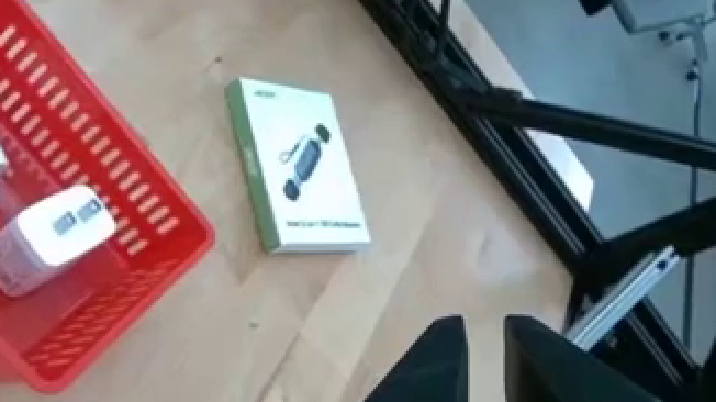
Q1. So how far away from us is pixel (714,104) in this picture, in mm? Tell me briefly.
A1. Estimated at 3783mm.

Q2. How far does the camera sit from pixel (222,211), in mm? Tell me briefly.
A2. About 434mm.

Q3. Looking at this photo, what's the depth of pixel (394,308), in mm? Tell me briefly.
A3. 507mm or so.

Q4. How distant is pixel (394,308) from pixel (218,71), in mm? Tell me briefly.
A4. Around 202mm, point to point.

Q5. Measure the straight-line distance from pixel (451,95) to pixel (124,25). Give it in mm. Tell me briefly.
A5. 310mm

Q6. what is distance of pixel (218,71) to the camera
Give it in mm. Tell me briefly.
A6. 476mm, roughly.

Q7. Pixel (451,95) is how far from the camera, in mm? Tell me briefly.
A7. 649mm, roughly.

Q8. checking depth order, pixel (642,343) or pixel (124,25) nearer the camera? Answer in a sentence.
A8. Pixel (124,25) is closer to the camera.

